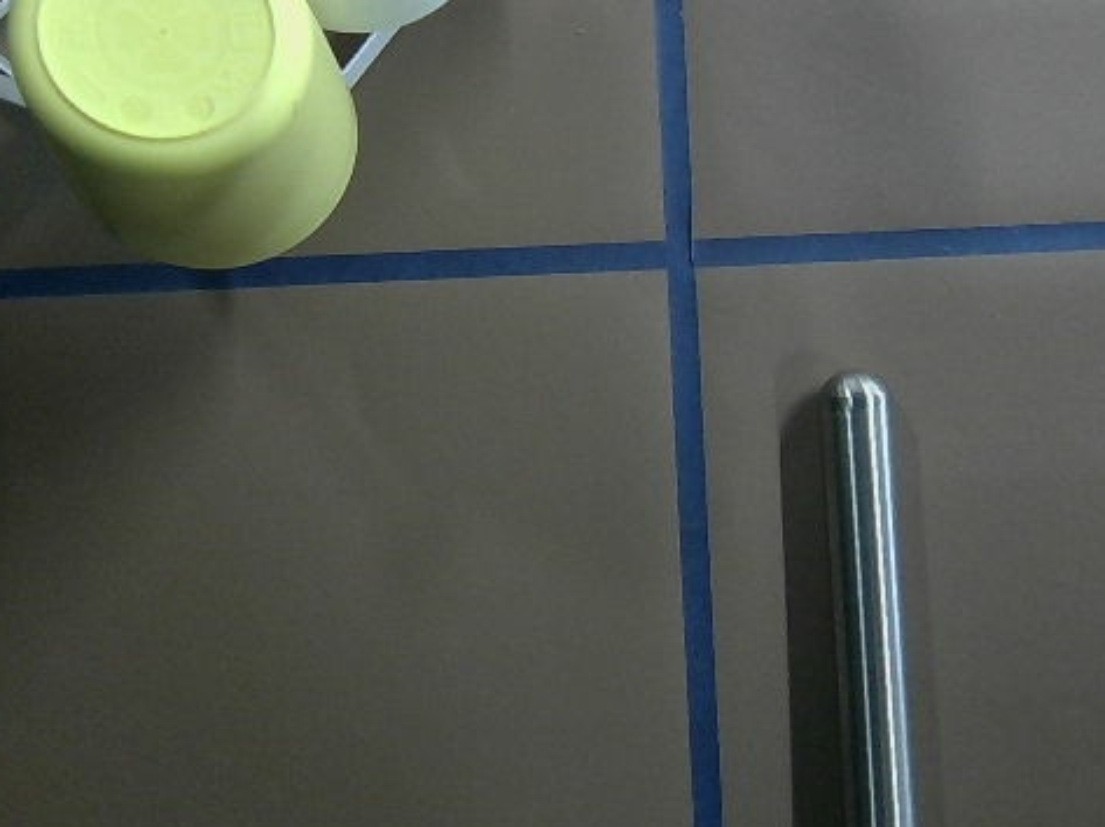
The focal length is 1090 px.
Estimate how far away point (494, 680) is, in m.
0.365
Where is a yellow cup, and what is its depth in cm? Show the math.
Position in the image: (181, 80)
Opposite edges: (57, 151), (311, 17)
Size in pixels = sqrt((311 - 57)^2 + (151 - 17)^2) = 287 px
True size ≈ 5.7 cm
Distance from the camera = focal length * true size / size in pixels = 1090 * 5.7 / 287 = 21.6 cm
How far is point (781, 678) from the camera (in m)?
0.369
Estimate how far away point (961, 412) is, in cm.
37.6
